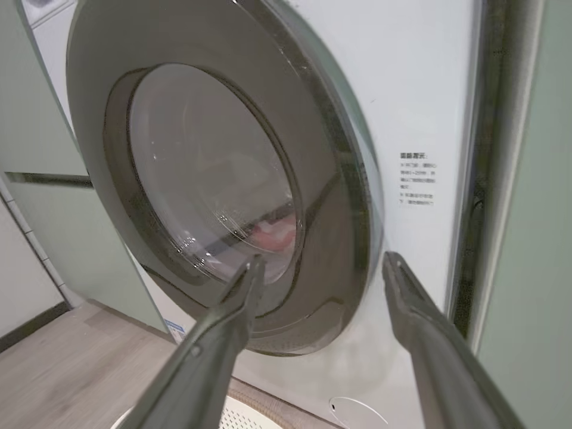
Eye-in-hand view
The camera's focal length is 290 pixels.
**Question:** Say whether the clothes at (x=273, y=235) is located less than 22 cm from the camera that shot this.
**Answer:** no

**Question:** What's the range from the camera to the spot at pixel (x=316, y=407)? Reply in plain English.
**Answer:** The scene depth at the spot at pixel (x=316, y=407) is 51.5 cm.

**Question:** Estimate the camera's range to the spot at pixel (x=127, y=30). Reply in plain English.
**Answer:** Relative to the camera, the spot at pixel (x=127, y=30) sits at a depth of 32.4 cm.

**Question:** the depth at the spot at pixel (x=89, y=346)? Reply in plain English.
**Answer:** The distance between the camera and the spot at pixel (x=89, y=346) comes out to 93.4 cm.

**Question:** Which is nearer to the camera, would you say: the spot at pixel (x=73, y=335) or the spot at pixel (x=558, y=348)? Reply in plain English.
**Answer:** In the comparison between the spot at pixel (x=73, y=335) and the spot at pixel (x=558, y=348), the closer to the camera is the spot at pixel (x=558, y=348).

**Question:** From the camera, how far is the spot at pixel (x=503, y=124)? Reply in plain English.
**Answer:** Along the camera's viewing axis, the spot at pixel (x=503, y=124) is 20.0 cm out.

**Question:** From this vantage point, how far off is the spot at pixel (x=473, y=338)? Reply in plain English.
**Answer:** The estimated depth of the spot at pixel (x=473, y=338) from the camera is 28.9 cm.

